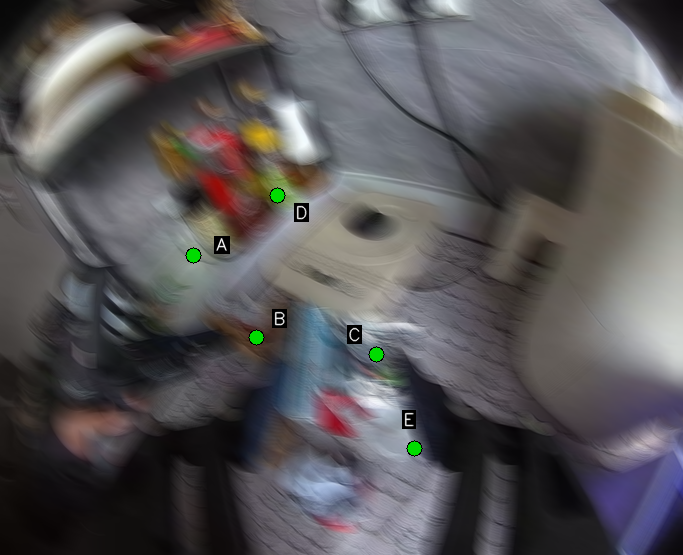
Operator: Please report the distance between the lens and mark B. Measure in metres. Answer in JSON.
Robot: {"answer_m": 0.288}
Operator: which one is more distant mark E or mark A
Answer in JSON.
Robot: {"answer": "mark A"}
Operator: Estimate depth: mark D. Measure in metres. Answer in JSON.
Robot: {"answer_m": 0.386}
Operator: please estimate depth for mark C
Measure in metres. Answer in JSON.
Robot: {"answer_m": 0.231}
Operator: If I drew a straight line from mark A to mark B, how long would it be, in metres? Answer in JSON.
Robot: {"answer_m": 0.261}
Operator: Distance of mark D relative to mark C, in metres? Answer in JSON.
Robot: {"answer_m": 0.293}
